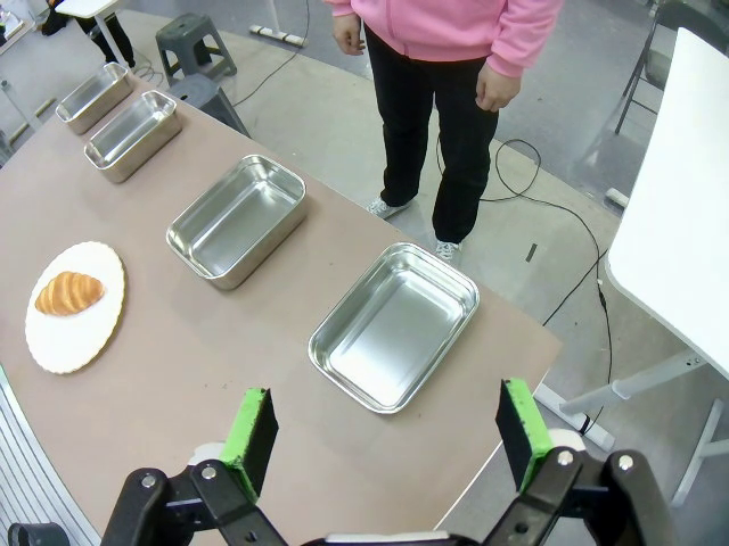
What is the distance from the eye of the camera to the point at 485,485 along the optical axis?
3.923 feet

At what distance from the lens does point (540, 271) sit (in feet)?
4.919

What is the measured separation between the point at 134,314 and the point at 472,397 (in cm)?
47.1

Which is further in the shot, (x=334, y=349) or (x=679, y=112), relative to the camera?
(x=679, y=112)

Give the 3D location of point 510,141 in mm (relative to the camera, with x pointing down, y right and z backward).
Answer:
(-663, 692, -1795)

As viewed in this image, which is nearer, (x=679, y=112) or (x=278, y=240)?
(x=278, y=240)

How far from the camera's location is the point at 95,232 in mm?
599

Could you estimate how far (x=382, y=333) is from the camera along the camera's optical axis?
19.52 inches

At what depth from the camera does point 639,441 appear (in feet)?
3.793

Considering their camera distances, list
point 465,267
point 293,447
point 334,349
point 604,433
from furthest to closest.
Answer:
1. point 465,267
2. point 604,433
3. point 334,349
4. point 293,447

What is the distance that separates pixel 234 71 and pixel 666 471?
2.932 metres

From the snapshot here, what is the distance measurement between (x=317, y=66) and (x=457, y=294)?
6.893 feet

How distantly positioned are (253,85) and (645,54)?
6.996 feet

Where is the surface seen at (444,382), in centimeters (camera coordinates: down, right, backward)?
(12.0, 9.3, -46.6)

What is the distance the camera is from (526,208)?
5.337ft

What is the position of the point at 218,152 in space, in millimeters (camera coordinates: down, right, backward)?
(-218, -251, -648)

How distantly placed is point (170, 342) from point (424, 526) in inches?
15.53

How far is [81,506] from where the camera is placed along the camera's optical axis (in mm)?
411

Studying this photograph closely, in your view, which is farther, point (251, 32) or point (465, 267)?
point (251, 32)

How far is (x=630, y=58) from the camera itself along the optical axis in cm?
211.3

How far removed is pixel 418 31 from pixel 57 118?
88.9cm

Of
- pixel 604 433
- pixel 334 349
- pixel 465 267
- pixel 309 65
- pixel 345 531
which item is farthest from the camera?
pixel 309 65

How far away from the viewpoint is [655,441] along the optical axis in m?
1.147
